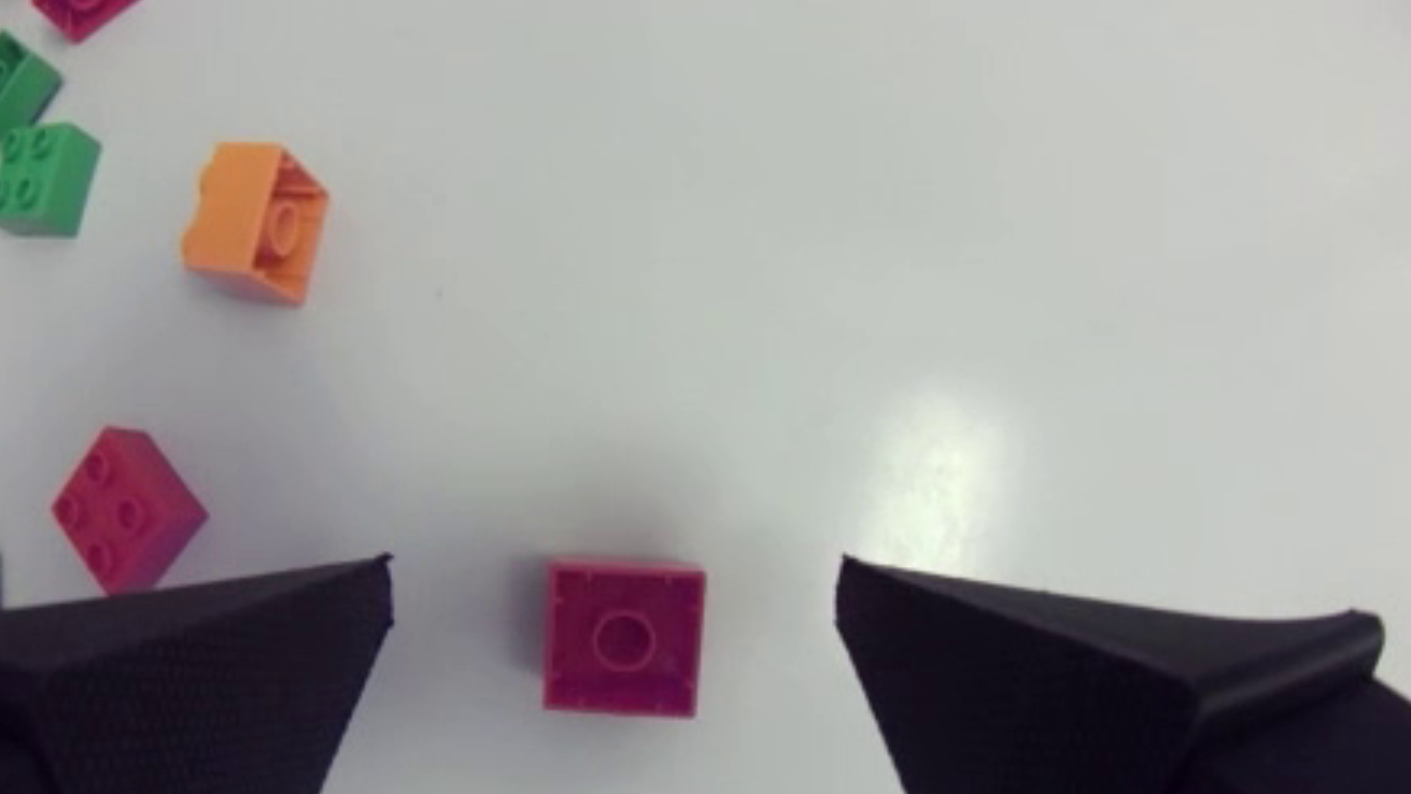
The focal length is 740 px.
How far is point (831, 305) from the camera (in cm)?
17.5
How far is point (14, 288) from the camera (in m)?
0.176
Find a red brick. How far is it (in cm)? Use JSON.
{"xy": [624, 637], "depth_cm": 14.8}
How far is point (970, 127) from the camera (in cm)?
18.2
